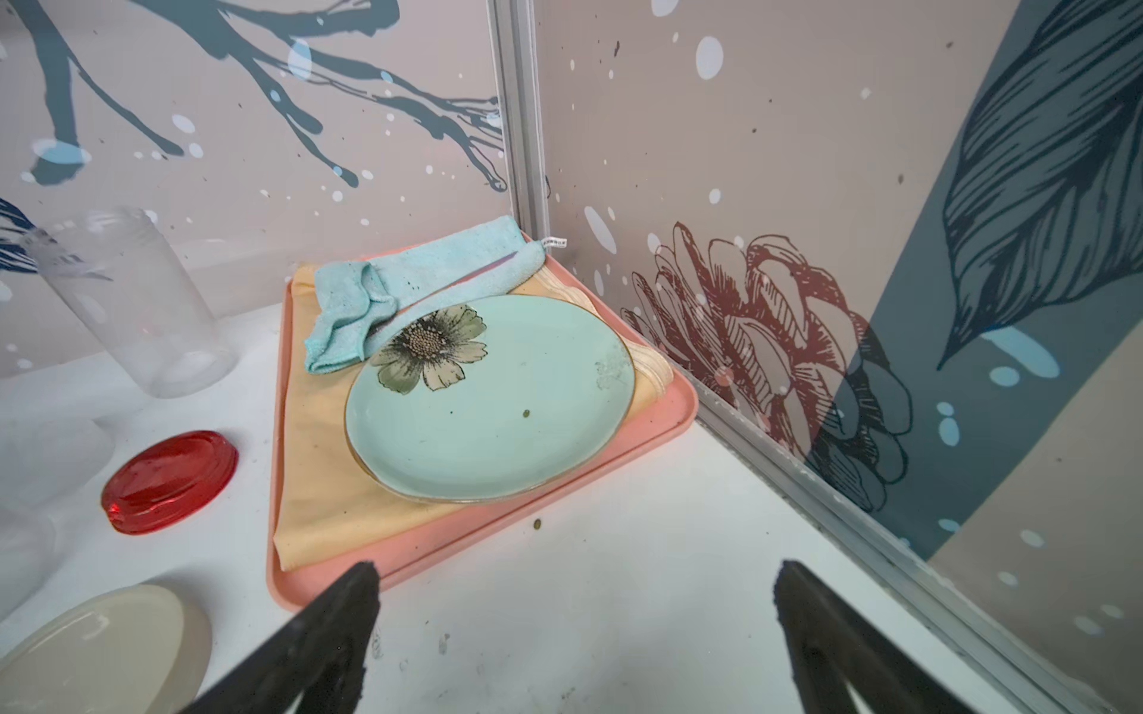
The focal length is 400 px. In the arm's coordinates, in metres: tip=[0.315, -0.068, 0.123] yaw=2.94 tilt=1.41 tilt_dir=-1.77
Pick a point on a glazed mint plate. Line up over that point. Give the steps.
Glazed mint plate: at (488, 409)
Spot straight below the gripper: below the picture
Error right in the picture: about -0.063 m
Error up in the picture: about 0.160 m
Picture right, in the arm's axes = (cos(yaw), sin(yaw)) = (cos(2.94), sin(2.94)) = (-0.980, 0.200)
Picture up, in the arm's axes = (-sin(yaw), cos(yaw)) = (-0.200, -0.980)
Move = error right * picture right + error up * picture up = -0.063 * (-0.980, 0.200) + 0.160 * (-0.200, -0.980) = (0.030, -0.169) m
Goal = tip + move = (0.315, -0.068) + (0.030, -0.169) = (0.345, -0.237) m
Length of the move = sqrt(0.030^2 + (-0.169)^2) = 0.172 m
Lined up already (within 0.02 m)? 0.172 >= 0.02, so no
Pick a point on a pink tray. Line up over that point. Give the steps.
Pink tray: at (678, 402)
Spot straight below the gripper: below the picture
Error right in the picture: about 0.072 m
Error up in the picture: about 0.169 m
Picture right, in the arm's axes = (cos(yaw), sin(yaw)) = (cos(2.94), sin(2.94)) = (-0.980, 0.200)
Picture up, in the arm's axes = (-sin(yaw), cos(yaw)) = (-0.200, -0.980)
Move = error right * picture right + error up * picture up = 0.072 * (-0.980, 0.200) + 0.169 * (-0.200, -0.980) = (-0.104, -0.151) m
Goal = tip + move = (0.315, -0.068) + (-0.104, -0.151) = (0.211, -0.219) m
Length of the move = sqrt((-0.104)^2 + (-0.151)^2) = 0.183 m
Lined up already (within 0.02 m)? 0.183 >= 0.02, so no
